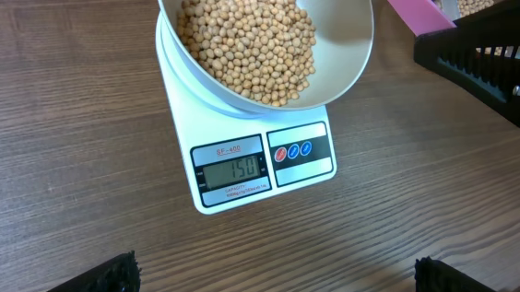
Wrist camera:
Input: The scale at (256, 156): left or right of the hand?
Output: Left, no doubt.
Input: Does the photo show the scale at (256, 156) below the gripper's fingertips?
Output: No.
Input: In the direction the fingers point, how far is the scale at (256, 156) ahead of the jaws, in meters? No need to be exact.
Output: I'd say 0.19 m.
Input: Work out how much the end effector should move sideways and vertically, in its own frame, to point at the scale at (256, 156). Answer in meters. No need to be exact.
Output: Shift 0.03 m to the left and 0.04 m down.
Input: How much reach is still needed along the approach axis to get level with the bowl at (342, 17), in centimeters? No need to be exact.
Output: Roughly 23 cm.
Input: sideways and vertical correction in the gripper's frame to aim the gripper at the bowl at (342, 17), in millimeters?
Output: The in-plane displacement from the gripper axis to the bowl at (342, 17) amounts to 52 mm to the right and 74 mm up.
